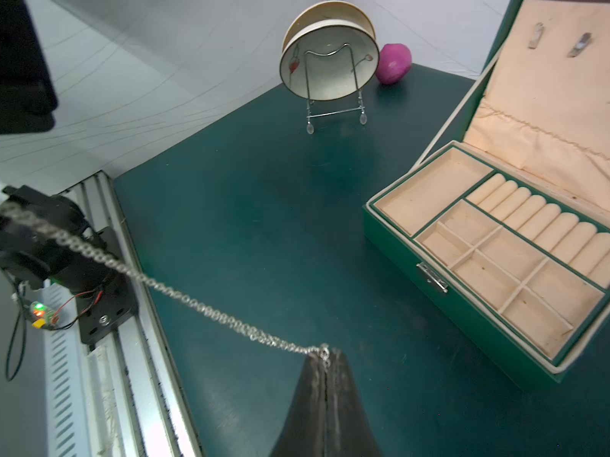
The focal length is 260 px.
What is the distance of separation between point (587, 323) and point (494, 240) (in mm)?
96

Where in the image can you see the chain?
[184, 296]

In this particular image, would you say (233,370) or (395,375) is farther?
(233,370)

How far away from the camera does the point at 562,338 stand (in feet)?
0.685

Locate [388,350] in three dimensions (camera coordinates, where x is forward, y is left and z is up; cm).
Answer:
(28.1, -9.4, -12.6)

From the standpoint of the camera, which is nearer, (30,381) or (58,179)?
(30,381)

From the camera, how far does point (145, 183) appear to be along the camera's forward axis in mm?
561

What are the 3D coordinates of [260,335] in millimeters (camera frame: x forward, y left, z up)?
(320, 52, -122)

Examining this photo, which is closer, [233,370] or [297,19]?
[233,370]

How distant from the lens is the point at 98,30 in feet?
1.619

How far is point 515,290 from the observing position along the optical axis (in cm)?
23.2

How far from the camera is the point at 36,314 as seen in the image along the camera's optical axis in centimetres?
38.4

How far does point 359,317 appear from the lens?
0.308 meters

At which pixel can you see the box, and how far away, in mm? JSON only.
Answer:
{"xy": [460, 308], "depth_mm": 256}

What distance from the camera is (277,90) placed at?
70.4 centimetres

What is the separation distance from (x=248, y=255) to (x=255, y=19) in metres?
0.571

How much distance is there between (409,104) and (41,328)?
72.2 cm

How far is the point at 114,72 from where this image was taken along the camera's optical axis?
0.537m

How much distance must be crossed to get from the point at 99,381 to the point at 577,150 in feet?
1.995
